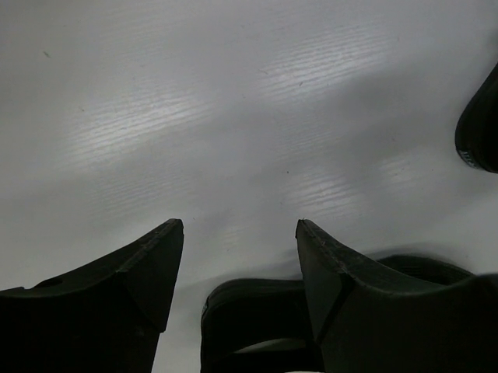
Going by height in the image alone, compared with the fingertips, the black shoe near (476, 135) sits higher.
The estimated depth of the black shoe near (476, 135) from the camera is 24 cm.
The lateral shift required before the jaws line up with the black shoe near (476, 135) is 19 cm to the right.
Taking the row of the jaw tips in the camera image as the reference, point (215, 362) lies below it.
